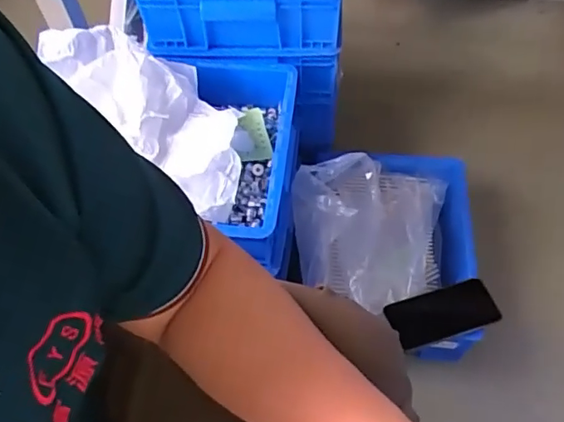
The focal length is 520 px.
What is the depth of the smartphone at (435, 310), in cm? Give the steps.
Edge pixels: (393, 329), (492, 297)
Real span across the view ≈ 15.4 cm
Span in pixels = √((492 − 393)² + (329 − 297)²) = 104 px
Depth = focal length × real span / span in pixels = 520 × 15.4 / 104 = 77.0 cm
